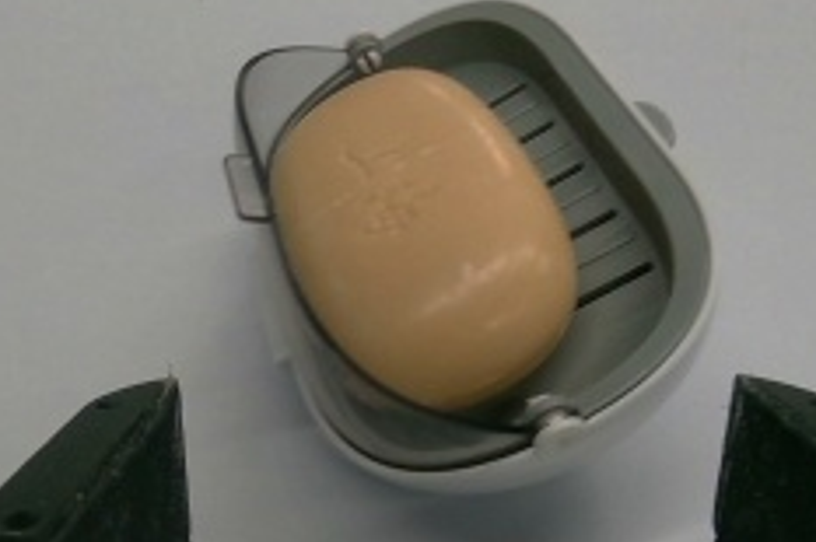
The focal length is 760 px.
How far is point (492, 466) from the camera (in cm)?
13.7
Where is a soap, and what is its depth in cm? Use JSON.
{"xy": [425, 243], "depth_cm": 14.6}
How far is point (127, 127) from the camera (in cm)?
26.2
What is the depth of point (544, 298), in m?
0.143
